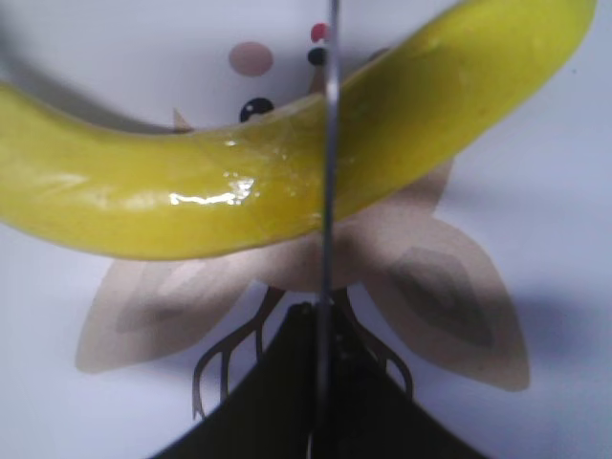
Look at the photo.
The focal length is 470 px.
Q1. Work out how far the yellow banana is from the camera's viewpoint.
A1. 10.7 centimetres

